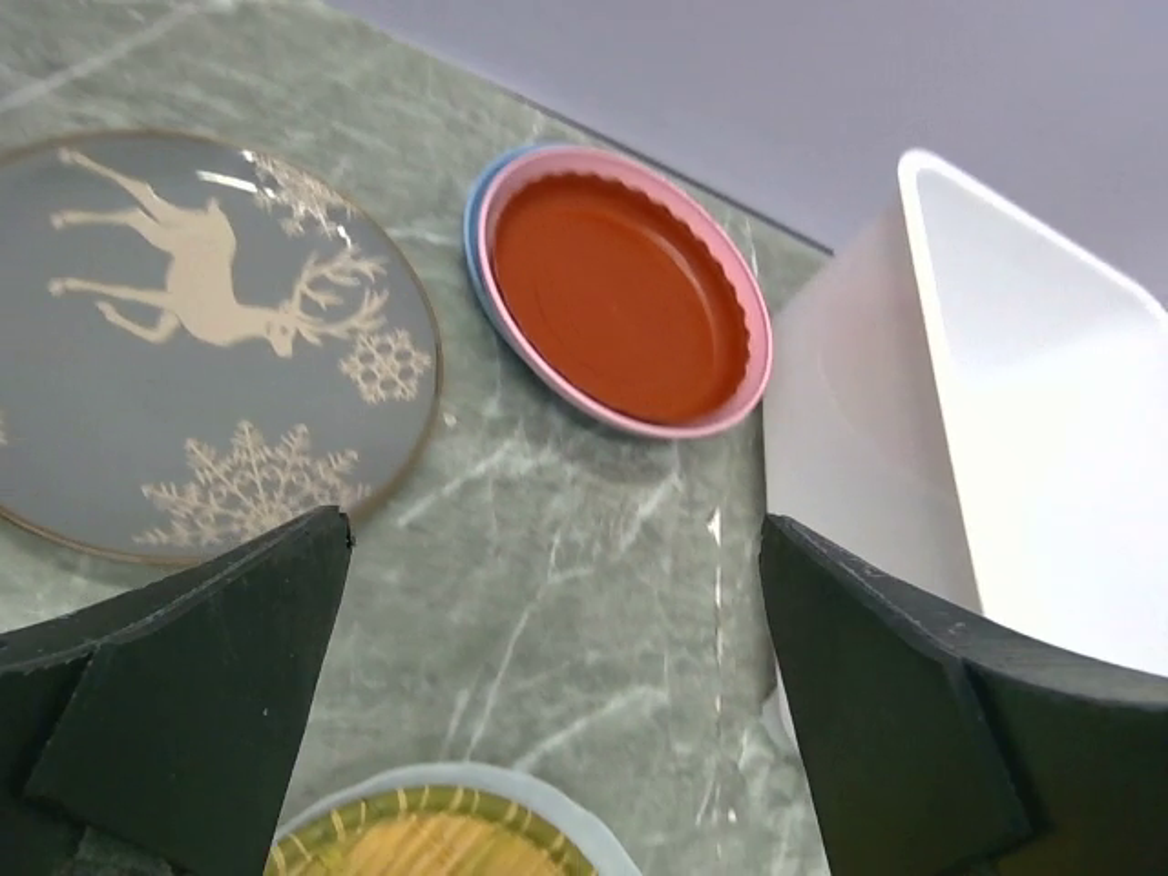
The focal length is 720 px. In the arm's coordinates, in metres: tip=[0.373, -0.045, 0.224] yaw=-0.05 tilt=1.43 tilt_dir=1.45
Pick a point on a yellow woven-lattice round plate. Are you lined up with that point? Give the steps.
Yellow woven-lattice round plate: at (431, 829)
Where the gripper would land if lowered vertically: (341, 695)
Gap right in the image ≈ 0.031 m
Gap up in the image ≈ -0.052 m
Image right, in the arm's axes = (cos(yaw), sin(yaw)) = (cos(-0.05), sin(-0.05)) = (0.999, -0.050)
Image up, in the arm's axes = (-sin(yaw), cos(yaw)) = (0.050, 0.999)
Move = gap right * image right + gap up * image up = 0.031 * (0.999, -0.050) + (-0.052) * (0.050, 0.999) = (0.028, -0.053) m
New position = tip + move = (0.373, -0.045) + (0.028, -0.053) = (0.401, -0.098) m
Distance to move = sqrt(0.028^2 + (-0.053)^2) = 0.060 m
Lined up (within 0.02 m)? 0.060 >= 0.02, so no
